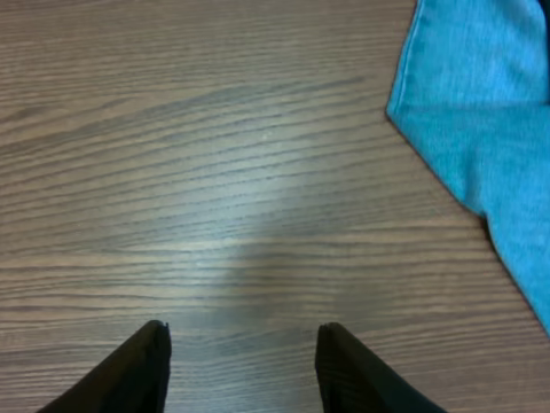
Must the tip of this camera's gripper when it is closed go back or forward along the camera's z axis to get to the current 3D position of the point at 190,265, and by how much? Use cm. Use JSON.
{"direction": "forward", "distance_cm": 19.1}

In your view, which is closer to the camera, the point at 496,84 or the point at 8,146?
the point at 8,146

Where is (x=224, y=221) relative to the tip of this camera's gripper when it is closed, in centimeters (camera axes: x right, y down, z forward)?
(-3.2, -2.2, 19.5)

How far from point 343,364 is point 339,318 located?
0.739ft

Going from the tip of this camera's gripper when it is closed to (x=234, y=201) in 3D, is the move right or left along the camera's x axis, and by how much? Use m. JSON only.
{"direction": "left", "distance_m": 0.024}

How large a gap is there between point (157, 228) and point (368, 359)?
0.240 m

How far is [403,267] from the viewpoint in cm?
29.7

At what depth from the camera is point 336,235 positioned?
29.5 centimetres

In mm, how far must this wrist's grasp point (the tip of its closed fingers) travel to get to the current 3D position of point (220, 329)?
203

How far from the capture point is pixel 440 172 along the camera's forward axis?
29.5 centimetres

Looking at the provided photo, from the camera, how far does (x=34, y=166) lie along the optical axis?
28.0 centimetres

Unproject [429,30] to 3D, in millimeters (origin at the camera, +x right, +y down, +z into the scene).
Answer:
(121, -139, 303)

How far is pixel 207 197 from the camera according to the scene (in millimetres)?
289

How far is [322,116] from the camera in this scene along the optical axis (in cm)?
29.9

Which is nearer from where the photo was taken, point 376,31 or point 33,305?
point 33,305

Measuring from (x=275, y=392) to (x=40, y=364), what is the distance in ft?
0.604

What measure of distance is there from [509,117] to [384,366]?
0.286 m

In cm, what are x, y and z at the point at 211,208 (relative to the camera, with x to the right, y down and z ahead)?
(-5.0, 0.1, 28.9)

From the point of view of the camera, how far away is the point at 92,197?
0.283m

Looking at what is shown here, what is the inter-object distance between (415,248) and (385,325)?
6.4 centimetres

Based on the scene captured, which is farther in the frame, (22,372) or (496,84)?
(496,84)

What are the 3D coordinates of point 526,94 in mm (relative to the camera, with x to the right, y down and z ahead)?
(192, -86, 302)

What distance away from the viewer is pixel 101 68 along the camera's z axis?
0.288 meters

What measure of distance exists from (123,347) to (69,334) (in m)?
0.251

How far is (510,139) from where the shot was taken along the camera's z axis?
0.287 metres
